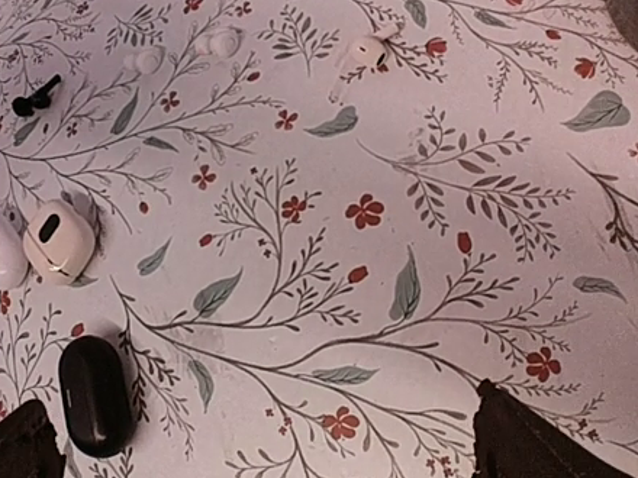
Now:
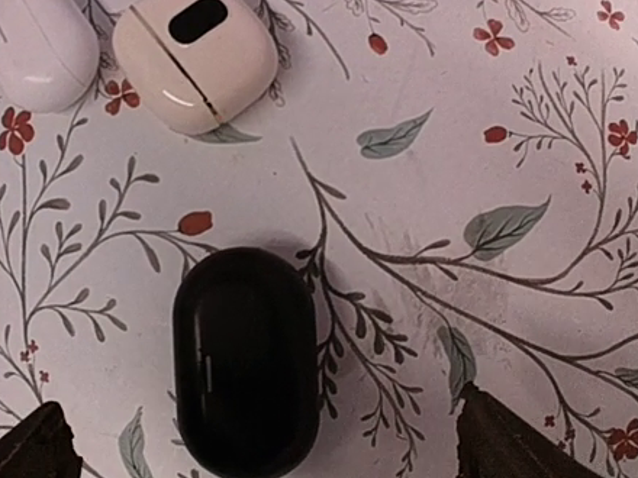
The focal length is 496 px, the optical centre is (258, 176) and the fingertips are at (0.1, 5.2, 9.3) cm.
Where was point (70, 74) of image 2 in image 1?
[12, 268]
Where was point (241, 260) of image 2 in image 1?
[76, 341]
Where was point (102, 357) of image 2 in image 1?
[51, 409]
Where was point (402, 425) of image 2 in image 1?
[181, 422]
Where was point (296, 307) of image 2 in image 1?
[106, 362]
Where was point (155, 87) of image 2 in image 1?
[40, 267]
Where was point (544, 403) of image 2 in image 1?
[262, 400]
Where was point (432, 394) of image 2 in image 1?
[192, 401]
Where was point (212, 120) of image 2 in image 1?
[68, 278]
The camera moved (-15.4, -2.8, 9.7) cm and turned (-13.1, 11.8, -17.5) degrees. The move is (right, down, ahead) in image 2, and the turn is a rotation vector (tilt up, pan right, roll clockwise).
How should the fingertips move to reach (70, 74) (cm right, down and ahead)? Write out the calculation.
Same point in image 1: (12, 268)
Lens distortion: too large to triangulate
Estimated depth ≈ 15.6 cm
Right of the camera ≈ -6.3 cm
Down from the camera ≈ -3.4 cm
From the fingertips = (right, down, depth) − fingertips = (-6.3, -3.4, 15.6) − (0.1, 5.2, 9.3) = (-6.4, -8.6, 6.3) cm
Between the fingers? no
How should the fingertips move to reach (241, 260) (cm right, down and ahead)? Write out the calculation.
Same point in image 1: (76, 341)
Lens distortion: too large to triangulate
Estimated depth ≈ 12.9 cm
Right of the camera = (x − centre x) × depth ÷ focal length = (241 − 258) × 12.9 ÷ 496 = -0.4 cm
Down from the camera = (y − centre y) × depth ÷ focal length = (260 − 176) × 12.9 ÷ 496 = 2.2 cm
From the fingertips = (right, down, depth) − fingertips = (-0.4, 2.2, 12.9) − (0.1, 5.2, 9.3) = (-0.5, -3.0, 3.6) cm
Between the fingers? no
